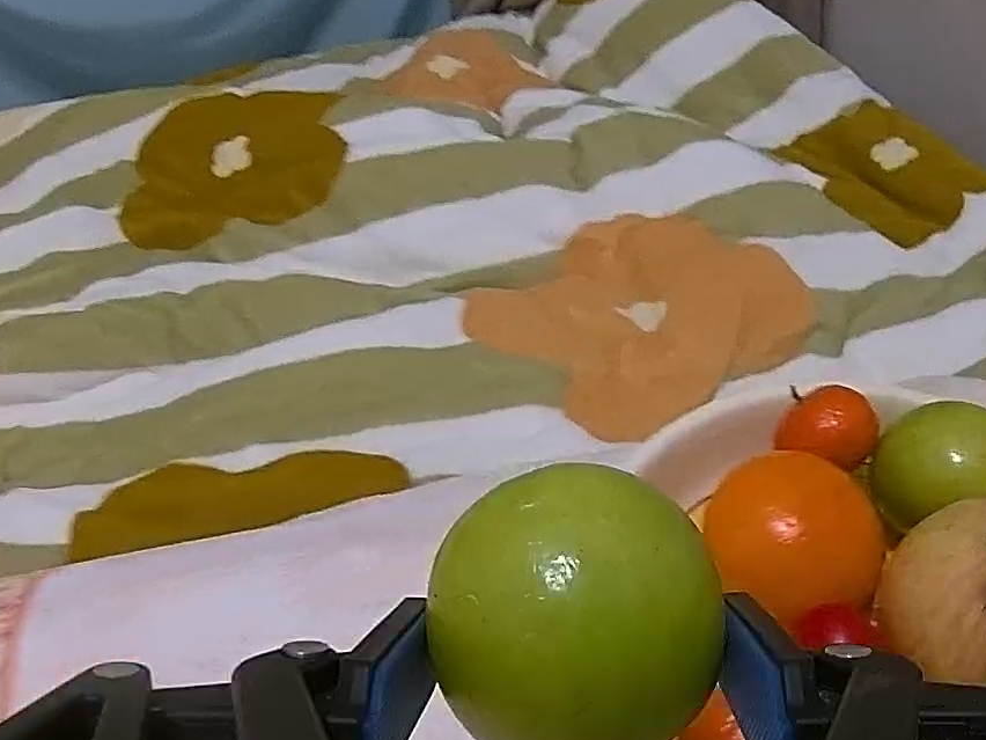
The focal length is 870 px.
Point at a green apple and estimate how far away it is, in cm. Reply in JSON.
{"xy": [576, 595], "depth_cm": 12.3}
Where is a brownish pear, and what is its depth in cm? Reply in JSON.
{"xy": [975, 595], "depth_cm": 21.6}
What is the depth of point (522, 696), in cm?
12.3
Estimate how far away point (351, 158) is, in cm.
78.0
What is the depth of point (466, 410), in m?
0.614
